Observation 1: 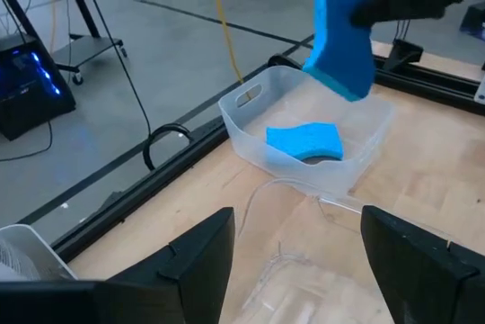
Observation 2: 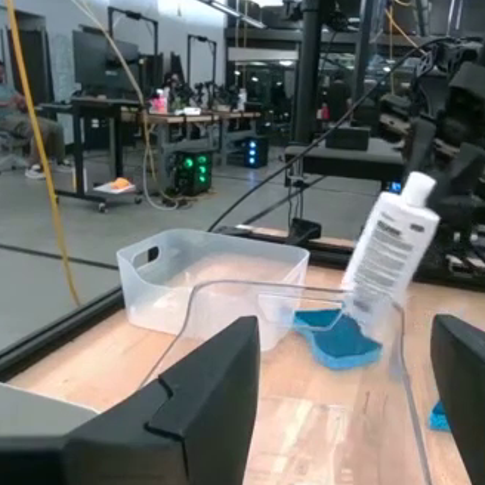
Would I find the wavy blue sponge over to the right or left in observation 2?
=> right
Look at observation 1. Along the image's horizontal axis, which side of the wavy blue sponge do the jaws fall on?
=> left
